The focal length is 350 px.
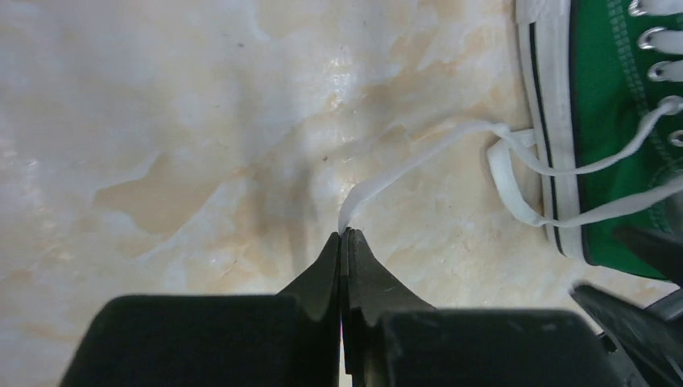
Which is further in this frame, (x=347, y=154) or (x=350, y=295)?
(x=347, y=154)

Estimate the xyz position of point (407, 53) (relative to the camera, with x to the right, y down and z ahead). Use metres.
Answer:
(0.027, -0.063, 0.156)

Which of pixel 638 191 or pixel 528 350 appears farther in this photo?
pixel 638 191

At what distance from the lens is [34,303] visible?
129 mm

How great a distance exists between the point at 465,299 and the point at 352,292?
0.178 m

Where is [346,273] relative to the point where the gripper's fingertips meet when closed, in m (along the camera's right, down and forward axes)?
(0.000, 0.004, -0.050)

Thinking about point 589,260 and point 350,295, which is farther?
point 589,260

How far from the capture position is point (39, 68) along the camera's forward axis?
0.350 feet

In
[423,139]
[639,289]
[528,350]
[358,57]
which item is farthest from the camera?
[639,289]

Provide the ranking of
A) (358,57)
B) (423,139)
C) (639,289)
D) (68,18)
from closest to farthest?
(68,18) < (358,57) < (423,139) < (639,289)

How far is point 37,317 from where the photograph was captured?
13.0 centimetres

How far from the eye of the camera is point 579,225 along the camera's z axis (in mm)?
212

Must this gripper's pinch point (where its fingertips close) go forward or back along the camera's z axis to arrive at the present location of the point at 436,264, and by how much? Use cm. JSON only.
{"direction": "forward", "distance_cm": 6.3}

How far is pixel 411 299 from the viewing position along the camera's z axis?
0.081 m

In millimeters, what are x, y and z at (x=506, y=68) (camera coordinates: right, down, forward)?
(84, -66, 182)

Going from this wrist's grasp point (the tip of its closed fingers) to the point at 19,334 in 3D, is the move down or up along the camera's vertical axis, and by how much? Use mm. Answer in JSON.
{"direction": "down", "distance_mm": 34}

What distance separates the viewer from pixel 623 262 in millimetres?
213

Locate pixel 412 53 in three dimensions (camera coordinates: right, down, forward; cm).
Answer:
(3.0, -6.3, 15.7)

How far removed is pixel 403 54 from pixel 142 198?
12.4 cm

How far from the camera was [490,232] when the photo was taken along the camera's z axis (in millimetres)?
223

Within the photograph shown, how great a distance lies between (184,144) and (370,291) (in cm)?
9.2

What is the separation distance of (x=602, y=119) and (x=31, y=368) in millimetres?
279

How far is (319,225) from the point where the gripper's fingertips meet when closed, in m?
0.023

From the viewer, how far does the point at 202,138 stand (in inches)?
5.24

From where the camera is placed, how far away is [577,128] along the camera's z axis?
180 millimetres

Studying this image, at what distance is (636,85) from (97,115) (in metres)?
0.233
